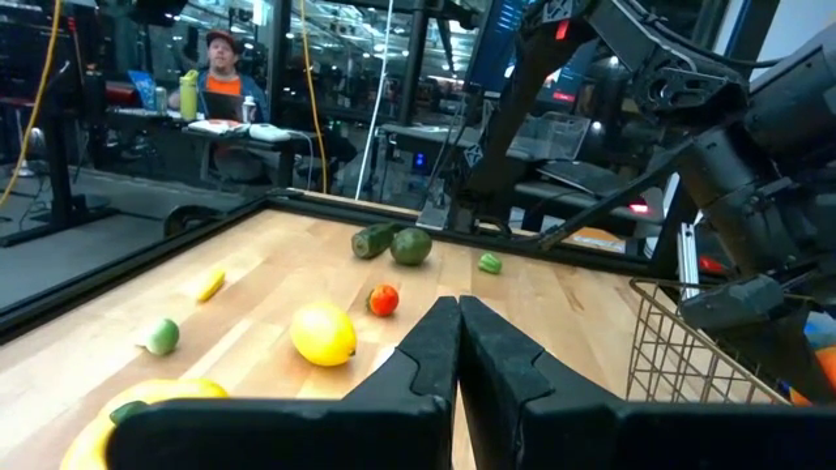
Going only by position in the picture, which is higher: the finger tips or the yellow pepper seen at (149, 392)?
The finger tips.
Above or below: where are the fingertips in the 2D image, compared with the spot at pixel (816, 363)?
Above.
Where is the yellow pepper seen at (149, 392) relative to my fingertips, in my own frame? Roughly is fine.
Left: 153 mm, down: 95 mm, forward: 82 mm.
